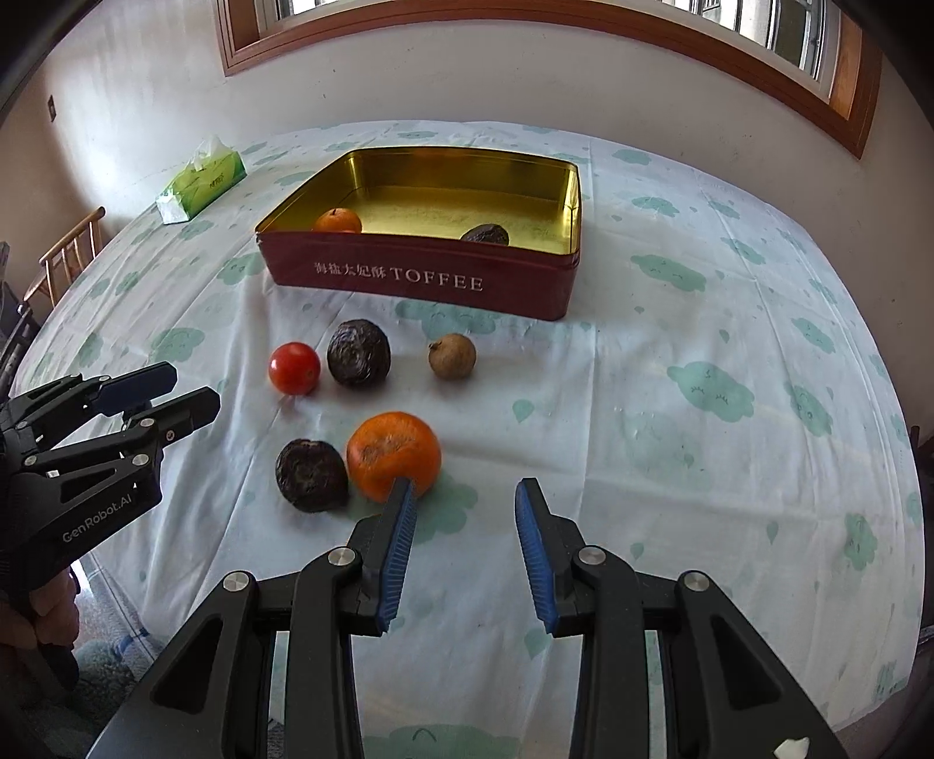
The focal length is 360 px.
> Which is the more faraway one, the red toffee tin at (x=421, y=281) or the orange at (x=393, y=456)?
The red toffee tin, by depth.
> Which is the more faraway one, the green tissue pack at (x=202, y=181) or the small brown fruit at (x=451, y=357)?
The green tissue pack, by depth.
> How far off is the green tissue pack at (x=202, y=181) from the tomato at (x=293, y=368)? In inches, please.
Roughly 17.9 inches.
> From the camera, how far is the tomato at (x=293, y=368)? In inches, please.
Roughly 7.1 inches.
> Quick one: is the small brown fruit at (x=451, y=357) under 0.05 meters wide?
Yes.
